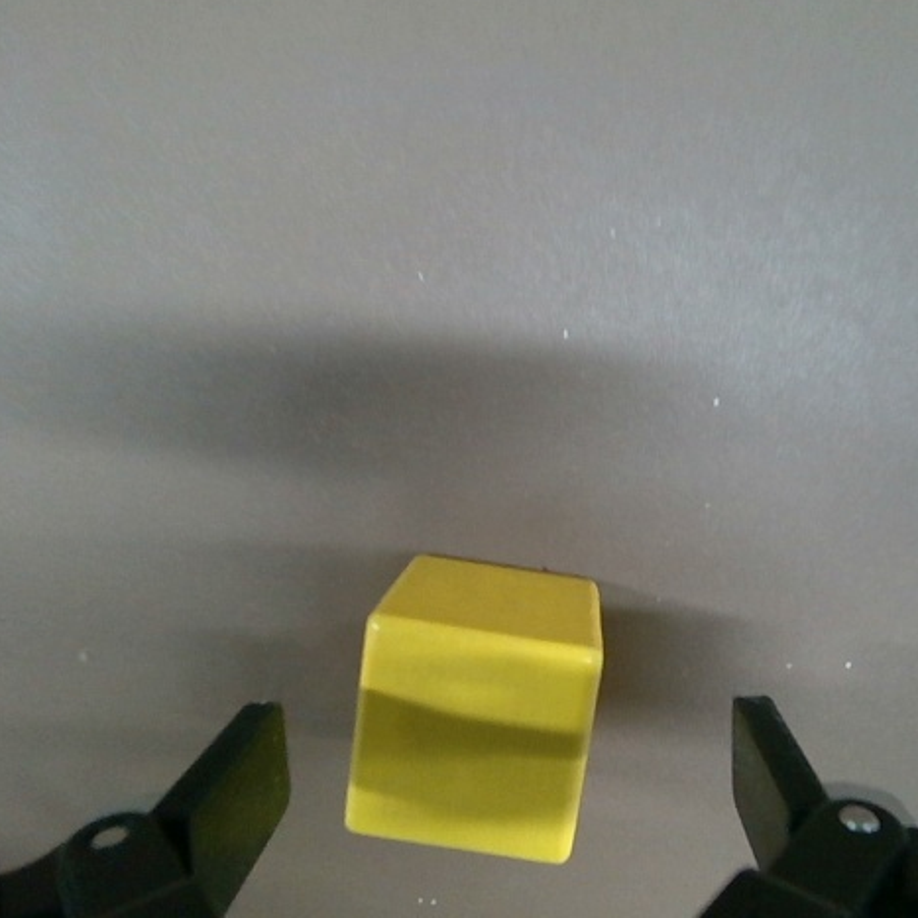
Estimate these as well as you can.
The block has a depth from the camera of 16.2 centimeters.
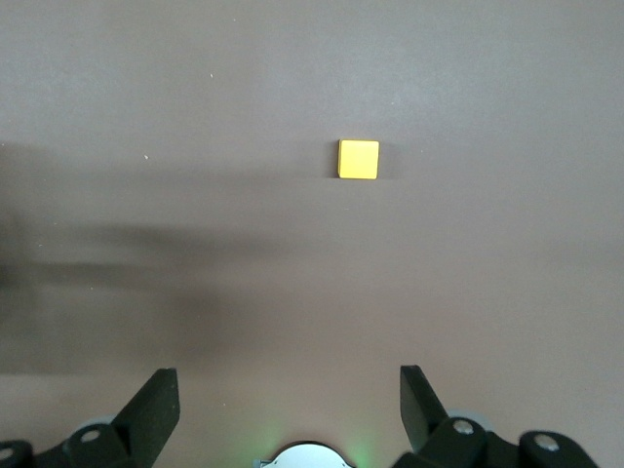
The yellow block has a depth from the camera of 52.2 centimeters.
